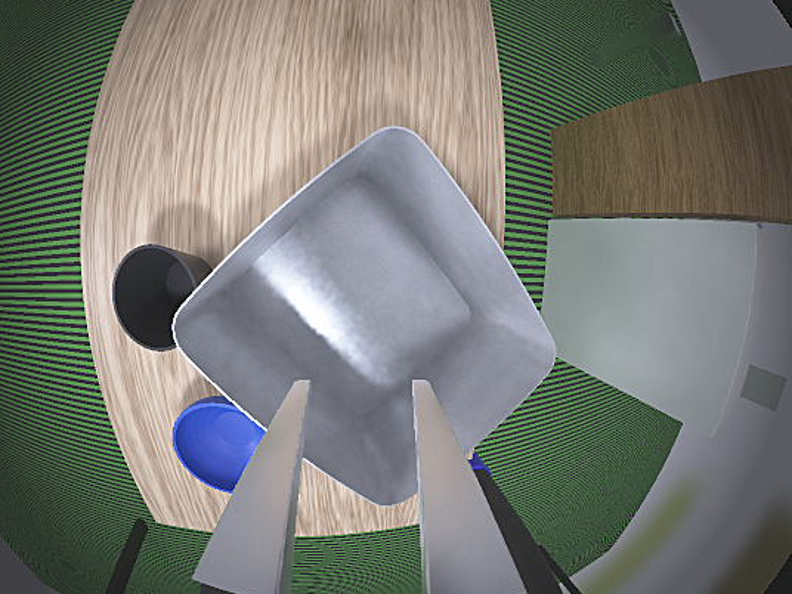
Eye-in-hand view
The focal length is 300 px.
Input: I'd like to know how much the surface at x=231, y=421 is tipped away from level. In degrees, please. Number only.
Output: 0
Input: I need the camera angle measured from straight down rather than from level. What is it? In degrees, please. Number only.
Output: 19
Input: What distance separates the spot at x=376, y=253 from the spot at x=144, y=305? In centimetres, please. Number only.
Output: 25.0
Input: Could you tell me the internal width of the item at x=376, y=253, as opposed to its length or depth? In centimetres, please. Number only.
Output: 19.4
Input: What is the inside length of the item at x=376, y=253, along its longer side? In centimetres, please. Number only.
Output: 22.2
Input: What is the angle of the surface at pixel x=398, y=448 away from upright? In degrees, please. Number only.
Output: 0
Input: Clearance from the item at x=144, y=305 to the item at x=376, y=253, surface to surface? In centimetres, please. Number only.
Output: 0.5
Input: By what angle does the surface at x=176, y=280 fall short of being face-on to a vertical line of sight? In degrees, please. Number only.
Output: 1
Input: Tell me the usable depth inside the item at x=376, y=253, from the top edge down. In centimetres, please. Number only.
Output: 15.1
